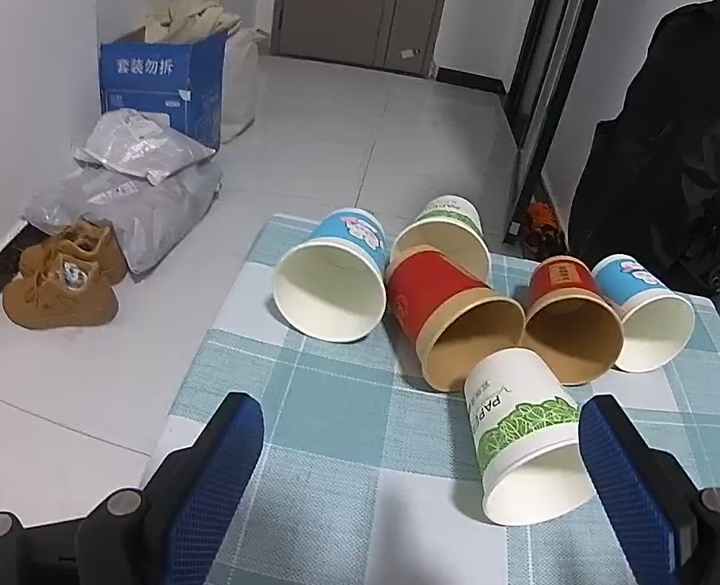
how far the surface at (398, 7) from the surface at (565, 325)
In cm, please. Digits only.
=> 221.7
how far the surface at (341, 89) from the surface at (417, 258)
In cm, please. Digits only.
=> 185.0
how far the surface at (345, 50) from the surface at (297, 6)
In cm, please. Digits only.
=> 34.1
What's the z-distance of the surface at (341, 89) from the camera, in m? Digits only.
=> 1.956
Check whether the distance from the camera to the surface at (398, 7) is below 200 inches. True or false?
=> true
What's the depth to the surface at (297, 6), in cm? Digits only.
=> 211.6
